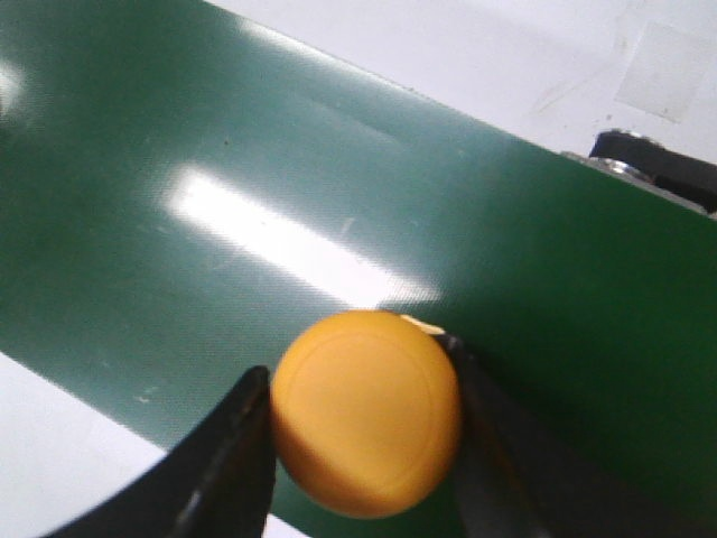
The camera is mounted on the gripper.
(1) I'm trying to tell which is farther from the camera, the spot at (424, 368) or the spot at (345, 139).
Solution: the spot at (345, 139)
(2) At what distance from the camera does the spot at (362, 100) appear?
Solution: ~190 mm
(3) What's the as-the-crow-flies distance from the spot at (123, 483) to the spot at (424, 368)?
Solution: ~219 mm
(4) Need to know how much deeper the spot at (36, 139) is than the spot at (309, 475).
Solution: ~109 mm
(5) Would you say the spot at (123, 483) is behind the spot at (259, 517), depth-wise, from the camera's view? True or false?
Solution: true
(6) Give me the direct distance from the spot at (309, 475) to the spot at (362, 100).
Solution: ~131 mm
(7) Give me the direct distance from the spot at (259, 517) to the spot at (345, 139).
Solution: ~126 mm
